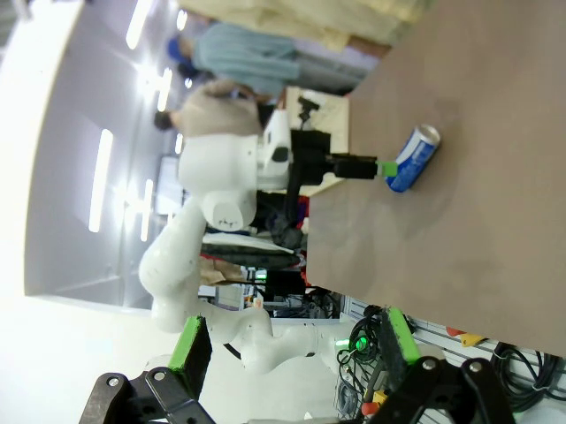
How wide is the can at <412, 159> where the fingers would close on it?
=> Approximately 52 millimetres.
